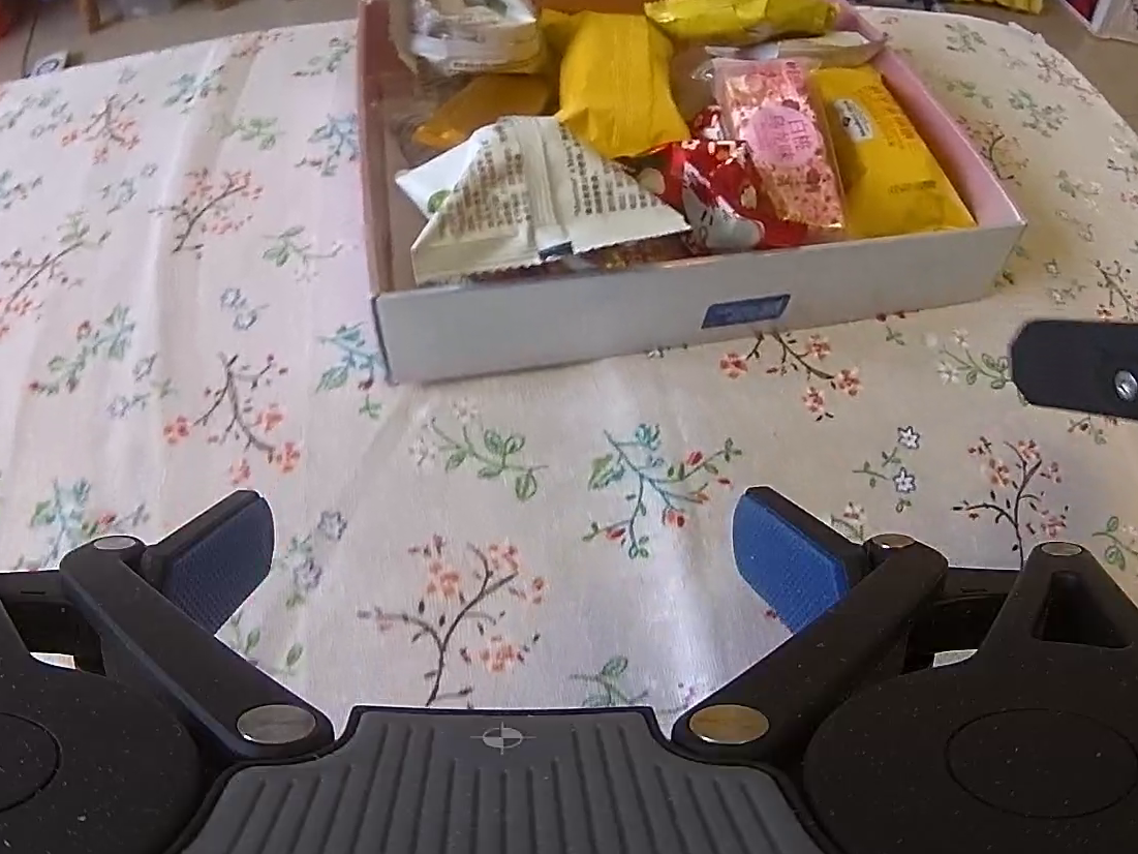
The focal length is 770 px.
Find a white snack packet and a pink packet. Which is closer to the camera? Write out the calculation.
White snack packet: pixel (523, 193), depth ≈ 22.0 cm
Pink packet: pixel (764, 100), depth ≈ 27.8 cm
Compare the depths: 22.0 < 27.8
Closer to the camera: white snack packet
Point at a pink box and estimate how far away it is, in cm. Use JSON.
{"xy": [437, 333], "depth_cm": 24.6}
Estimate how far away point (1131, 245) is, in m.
0.31
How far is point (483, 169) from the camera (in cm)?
21.9
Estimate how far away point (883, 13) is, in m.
0.44
